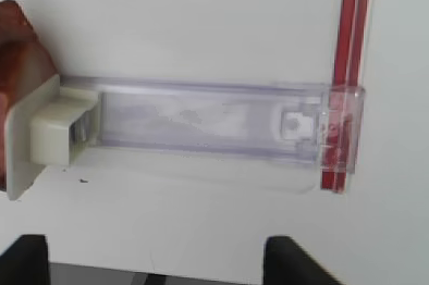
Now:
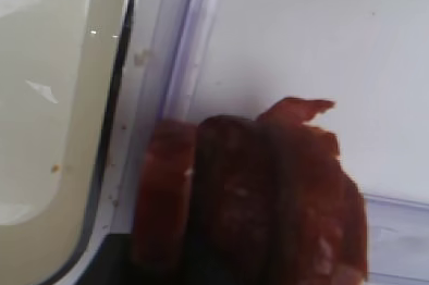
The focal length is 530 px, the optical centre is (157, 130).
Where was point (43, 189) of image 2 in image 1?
out of view
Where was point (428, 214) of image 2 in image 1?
[190, 92]
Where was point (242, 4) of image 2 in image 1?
out of view
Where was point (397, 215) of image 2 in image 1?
[166, 95]
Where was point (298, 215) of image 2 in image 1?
out of view
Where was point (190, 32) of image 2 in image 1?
out of view
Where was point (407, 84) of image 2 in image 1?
out of view
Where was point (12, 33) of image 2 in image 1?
out of view
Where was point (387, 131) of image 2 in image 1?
[131, 29]
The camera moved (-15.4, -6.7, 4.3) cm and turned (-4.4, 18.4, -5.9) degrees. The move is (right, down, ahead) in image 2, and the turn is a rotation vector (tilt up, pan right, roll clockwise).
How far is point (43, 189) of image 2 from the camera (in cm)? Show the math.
In image 1: out of view, so can't triangulate
Depth ≈ 17.0 cm
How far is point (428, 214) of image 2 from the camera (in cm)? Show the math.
In image 1: (190, 92)
Lens distortion: small
Corrected for the turn = (190, 92) rotated by (4.4, -18.4, 5.9) degrees = (23, 43)
Shift in x = 23 - 428 = -405 px
Pixels from centre = 23 - 157 = -134 px
Depth = (focal length · move right - pixels from centre · move ahead) / shift = (530 · (-15.4) - (-134) · 4.3) / (-405) = (-8162 - (-576.2)) / (-405) = -7585.8 / (-405) = 18.7 cm
